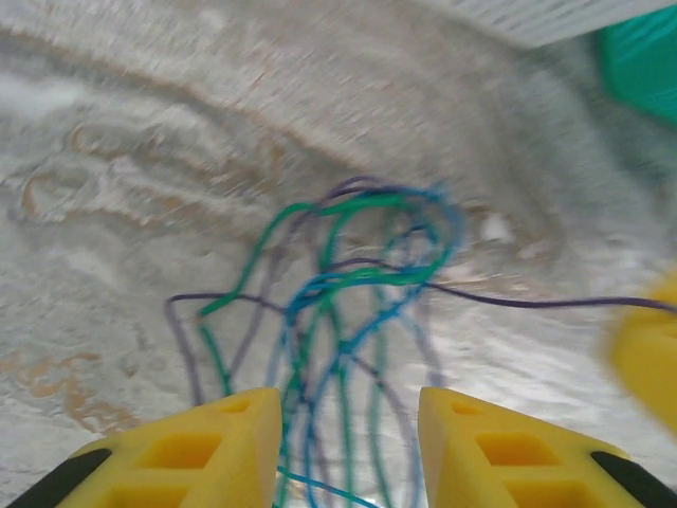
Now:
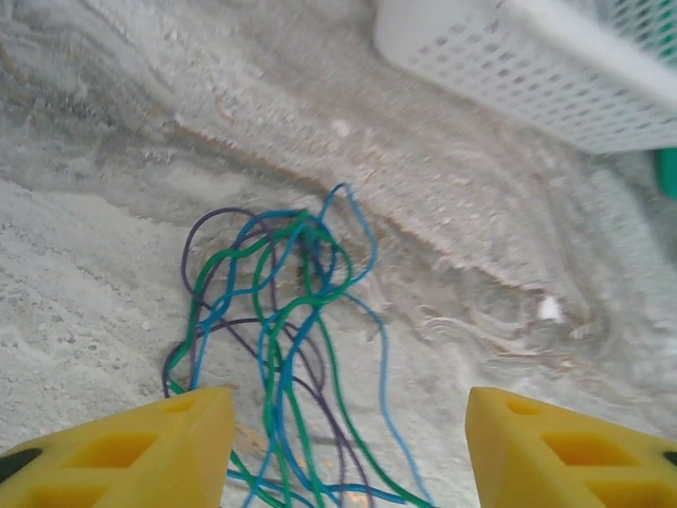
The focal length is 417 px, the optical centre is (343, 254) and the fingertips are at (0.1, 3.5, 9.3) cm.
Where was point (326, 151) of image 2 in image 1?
[194, 50]
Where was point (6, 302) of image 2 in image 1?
out of view
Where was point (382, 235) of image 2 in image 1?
[281, 152]
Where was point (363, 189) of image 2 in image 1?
[250, 97]
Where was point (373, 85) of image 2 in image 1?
out of view
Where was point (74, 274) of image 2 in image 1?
out of view
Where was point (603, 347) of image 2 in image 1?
[556, 266]
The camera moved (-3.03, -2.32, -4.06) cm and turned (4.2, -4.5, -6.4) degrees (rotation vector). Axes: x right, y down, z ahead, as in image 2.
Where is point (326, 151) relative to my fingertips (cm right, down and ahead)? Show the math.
In image 1: (194, 50)
Lens distortion: small
Corrected for the turn = (194, 50) rotated by (-4.2, 4.5, 6.4) degrees = (255, 78)
Disparity in y = 78 - 151 = -73 px
Pixels from centre = 78 - 254 = -176 px
Depth = (focal length × move down - pixels from centre × move ahead) / disparity = (417 × (-2.32) - (-176) × (-4.06)) / (-73) = (-967.44 - 714.56) / (-73) = -1682 / (-73) = 23.0 cm
Right of the camera = (x - centre x) × depth / focal length = (326 - 343) × 23.0 / 417 = -0.9 cm
Down from the camera = (y - centre y) × depth / focal length = (151 - 254) × 23.0 / 417 = -5.7 cm
Offset = (right, down, depth) - fingertips = (-0.9, -5.7, 23.0) - (0.1, 3.5, 9.3) = (-1.0, -9.2, 13.7) cm
Is that point where the fingertips would close? no
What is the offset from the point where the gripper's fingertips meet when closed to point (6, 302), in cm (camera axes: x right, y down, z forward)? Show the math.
In image 1: out of view, so can't triangulate
Depth ≈ 15.9 cm
Right of the camera ≈ -13.1 cm
Down from the camera ≈ 1.8 cm
Offset = (right, down, depth) - fingertips = (-13.1, 1.8, 15.9) - (0.1, 3.5, 9.3) = (-13.2, -1.7, 6.6) cm
Is that point where the fingertips would close? no
